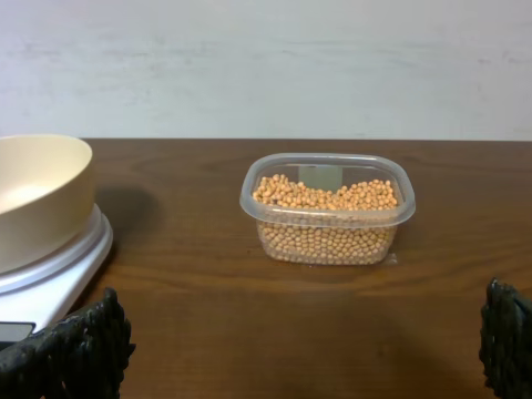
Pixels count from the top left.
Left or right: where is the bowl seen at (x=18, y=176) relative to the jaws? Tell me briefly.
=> Left, I think.
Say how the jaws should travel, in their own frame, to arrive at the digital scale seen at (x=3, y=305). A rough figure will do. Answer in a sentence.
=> It's 9 inches left, 5 inches down and 6 inches forward in the gripper's frame.
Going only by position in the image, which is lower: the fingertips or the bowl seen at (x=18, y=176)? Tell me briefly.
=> The fingertips are lower in the image.
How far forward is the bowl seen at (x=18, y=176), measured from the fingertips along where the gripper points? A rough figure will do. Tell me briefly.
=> Roughly 11 inches.
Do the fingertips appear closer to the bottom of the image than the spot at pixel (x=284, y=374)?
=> No.
